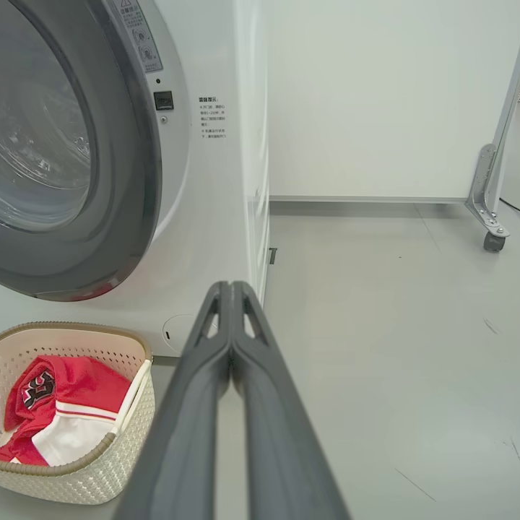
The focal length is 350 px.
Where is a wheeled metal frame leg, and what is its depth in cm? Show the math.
Location: (494, 240)
Endpoints: (478, 158), (491, 251)
Apparent size = sqrt((491 - 478)**2 + (251 - 158)**2) = 94 px
Real size ~ 25.9 cm
Depth = focal length * real size / apparent size = 350 * 25.9 / 94 = 96.4 cm
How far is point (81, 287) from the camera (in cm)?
51.0
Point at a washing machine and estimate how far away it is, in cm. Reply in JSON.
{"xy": [58, 116], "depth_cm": 46.3}
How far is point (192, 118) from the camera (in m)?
0.41
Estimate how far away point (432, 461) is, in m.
0.51
